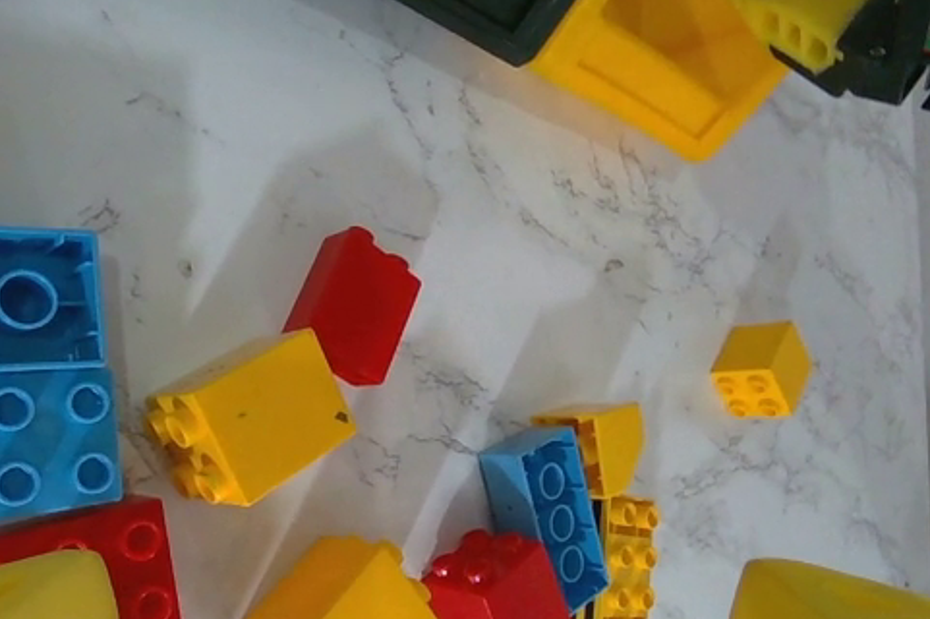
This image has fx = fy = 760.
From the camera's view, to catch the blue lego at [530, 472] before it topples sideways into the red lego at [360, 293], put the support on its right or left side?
Left.

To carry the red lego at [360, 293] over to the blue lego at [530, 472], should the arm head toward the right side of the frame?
Yes.

